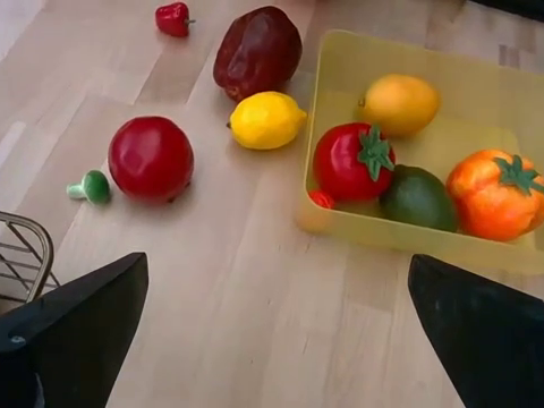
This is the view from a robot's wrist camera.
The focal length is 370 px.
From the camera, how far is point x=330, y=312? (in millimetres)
307 mm
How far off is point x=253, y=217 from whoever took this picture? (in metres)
0.329 m
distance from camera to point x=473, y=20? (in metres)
0.493 m
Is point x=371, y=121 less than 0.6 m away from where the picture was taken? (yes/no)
yes
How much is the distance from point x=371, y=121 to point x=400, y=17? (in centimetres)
20.2 cm
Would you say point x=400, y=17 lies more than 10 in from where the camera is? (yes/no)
yes
